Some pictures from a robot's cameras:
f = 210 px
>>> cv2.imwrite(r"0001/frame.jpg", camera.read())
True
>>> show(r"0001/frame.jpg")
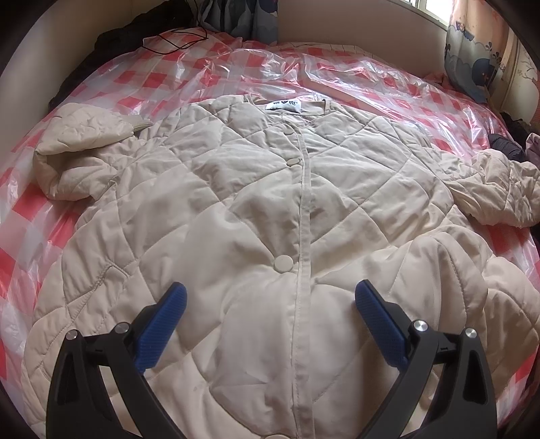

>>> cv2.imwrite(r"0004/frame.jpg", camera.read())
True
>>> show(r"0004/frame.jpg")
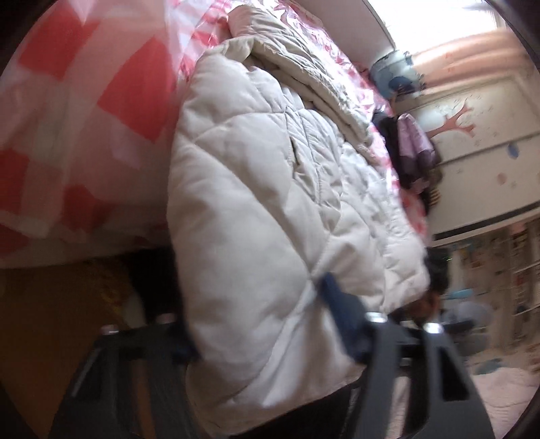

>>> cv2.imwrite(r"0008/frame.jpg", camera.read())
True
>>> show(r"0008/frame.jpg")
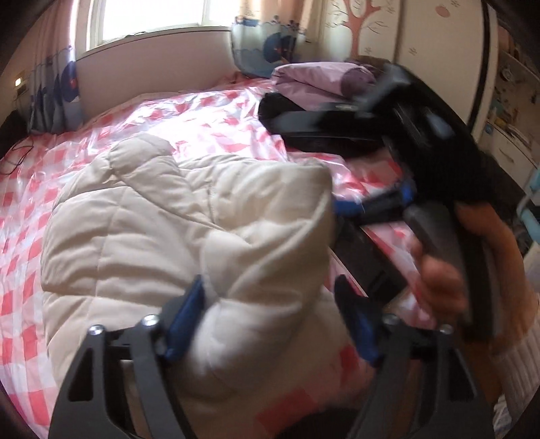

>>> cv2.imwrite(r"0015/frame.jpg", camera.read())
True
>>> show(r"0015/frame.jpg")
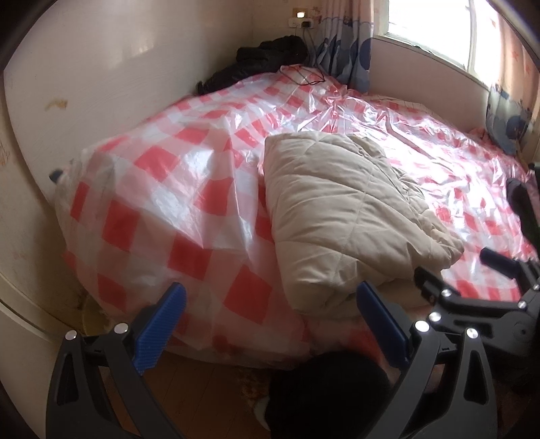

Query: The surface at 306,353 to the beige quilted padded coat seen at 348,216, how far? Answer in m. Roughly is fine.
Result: about 0.18 meters
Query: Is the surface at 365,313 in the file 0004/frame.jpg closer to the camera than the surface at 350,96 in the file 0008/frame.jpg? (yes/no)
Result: yes
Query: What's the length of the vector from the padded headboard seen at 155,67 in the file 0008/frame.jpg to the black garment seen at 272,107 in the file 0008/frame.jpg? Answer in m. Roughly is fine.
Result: about 0.82 meters
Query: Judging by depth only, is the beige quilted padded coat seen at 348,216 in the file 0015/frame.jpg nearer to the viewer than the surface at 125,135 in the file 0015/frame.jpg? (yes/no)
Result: yes
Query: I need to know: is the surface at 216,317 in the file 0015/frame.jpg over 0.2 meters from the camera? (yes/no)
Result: yes
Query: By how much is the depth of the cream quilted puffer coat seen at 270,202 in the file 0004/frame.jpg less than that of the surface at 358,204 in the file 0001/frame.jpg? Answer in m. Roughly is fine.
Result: 0.10 meters
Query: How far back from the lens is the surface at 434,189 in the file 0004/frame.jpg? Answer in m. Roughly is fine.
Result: about 1.30 meters
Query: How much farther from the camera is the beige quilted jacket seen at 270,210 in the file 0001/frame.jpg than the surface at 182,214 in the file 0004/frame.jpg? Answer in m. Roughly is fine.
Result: 0.10 meters
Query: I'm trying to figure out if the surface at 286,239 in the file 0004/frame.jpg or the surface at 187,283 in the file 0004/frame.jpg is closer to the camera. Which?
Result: the surface at 187,283 in the file 0004/frame.jpg
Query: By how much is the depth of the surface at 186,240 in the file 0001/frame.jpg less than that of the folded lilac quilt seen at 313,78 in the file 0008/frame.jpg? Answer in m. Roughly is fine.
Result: 0.28 meters
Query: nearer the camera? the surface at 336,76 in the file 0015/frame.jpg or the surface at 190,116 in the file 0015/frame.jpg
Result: the surface at 190,116 in the file 0015/frame.jpg
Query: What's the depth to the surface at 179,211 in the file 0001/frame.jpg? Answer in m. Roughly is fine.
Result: about 0.18 meters
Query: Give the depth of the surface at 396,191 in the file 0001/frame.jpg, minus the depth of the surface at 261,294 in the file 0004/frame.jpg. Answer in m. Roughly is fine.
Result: 0.13 meters
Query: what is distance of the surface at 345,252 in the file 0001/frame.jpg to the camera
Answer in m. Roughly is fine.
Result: about 0.17 meters
